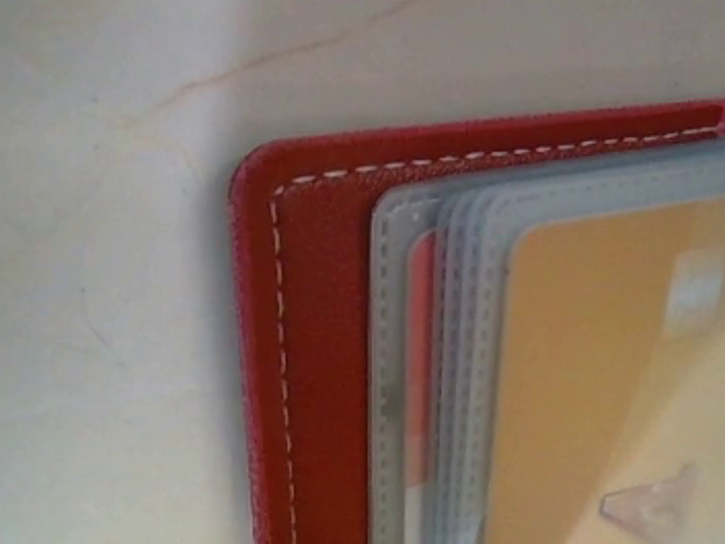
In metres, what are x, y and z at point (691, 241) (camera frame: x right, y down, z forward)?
(0.037, -0.003, 0.091)

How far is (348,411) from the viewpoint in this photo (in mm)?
82

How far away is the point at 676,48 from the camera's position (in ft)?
0.30

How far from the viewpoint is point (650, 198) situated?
0.281ft

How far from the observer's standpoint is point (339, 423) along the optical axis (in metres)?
0.08

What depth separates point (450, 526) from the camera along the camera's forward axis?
8.9cm

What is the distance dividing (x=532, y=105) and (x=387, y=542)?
0.164 ft

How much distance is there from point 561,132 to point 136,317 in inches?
1.86

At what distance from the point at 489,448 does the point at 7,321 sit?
0.162ft

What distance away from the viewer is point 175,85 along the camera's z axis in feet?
0.23

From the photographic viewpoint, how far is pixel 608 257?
8.5 cm

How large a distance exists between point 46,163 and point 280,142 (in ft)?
0.06

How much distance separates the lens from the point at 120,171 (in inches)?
2.72

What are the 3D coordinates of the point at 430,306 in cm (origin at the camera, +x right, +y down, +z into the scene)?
(0.7, 0.3, 7.9)

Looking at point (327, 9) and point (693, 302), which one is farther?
point (693, 302)

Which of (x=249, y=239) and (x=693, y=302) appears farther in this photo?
(x=693, y=302)

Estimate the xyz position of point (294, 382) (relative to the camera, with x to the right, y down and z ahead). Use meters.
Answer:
(-0.007, 0.011, 0.078)

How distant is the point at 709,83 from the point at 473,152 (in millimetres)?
36

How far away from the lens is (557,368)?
0.09 m
